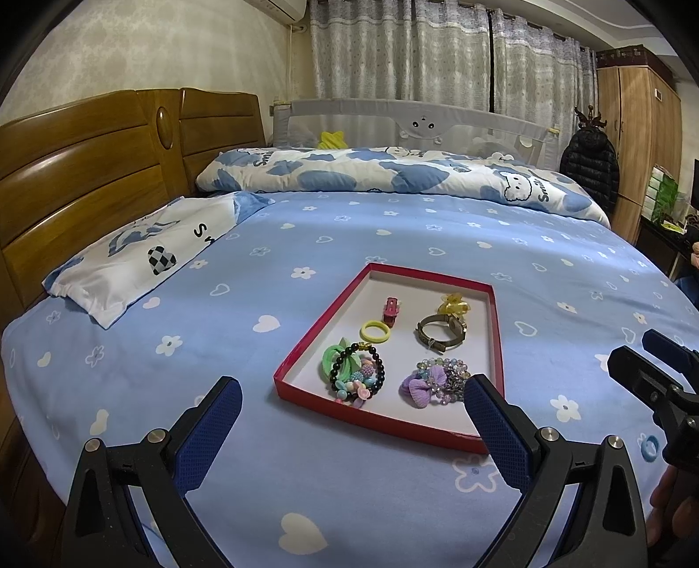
How much further from the lens than the point at <471, 288> is the point at <351, 220>? Round it.
Roughly 31 centimetres
Taking the point at <285, 474> as the reference, how far behind it is the point at <432, 244> in depth? Round it.
Roughly 42 centimetres
Is the point at <376, 252> nearer to the camera than the point at <300, 390>, or the other way round?
The point at <300, 390>
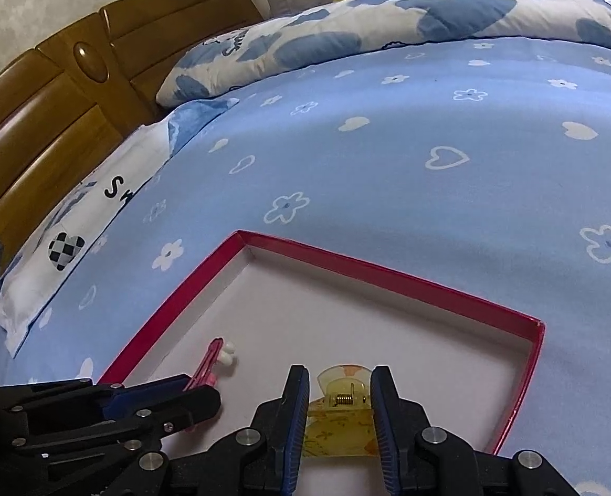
How much further from the lens than the point at <147, 418> is the point at <398, 109>? Round it.
Roughly 23 centimetres
Taking the point at <581, 435> as the reference, how far behind it is the point at <363, 29> in depth? Round it.
Roughly 55 centimetres
Is the point at <537, 313> nearer to the camera than the point at <406, 62>, or the other way round?
The point at <537, 313>
